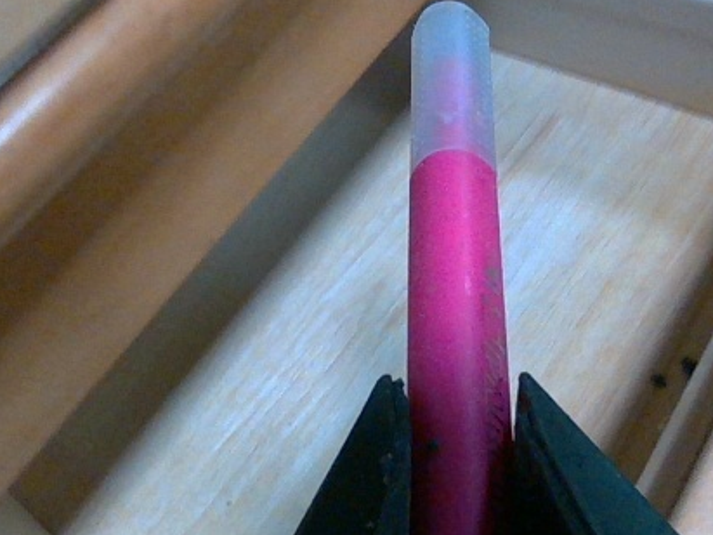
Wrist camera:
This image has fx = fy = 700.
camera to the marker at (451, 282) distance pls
10.4 cm
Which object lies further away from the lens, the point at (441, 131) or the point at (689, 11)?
The point at (689, 11)
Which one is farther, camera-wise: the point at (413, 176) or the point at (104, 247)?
The point at (104, 247)
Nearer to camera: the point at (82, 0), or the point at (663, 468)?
The point at (82, 0)
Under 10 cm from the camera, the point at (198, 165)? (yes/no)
No
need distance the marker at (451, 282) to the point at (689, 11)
25.1 cm
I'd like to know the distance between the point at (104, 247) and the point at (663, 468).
16.8 cm
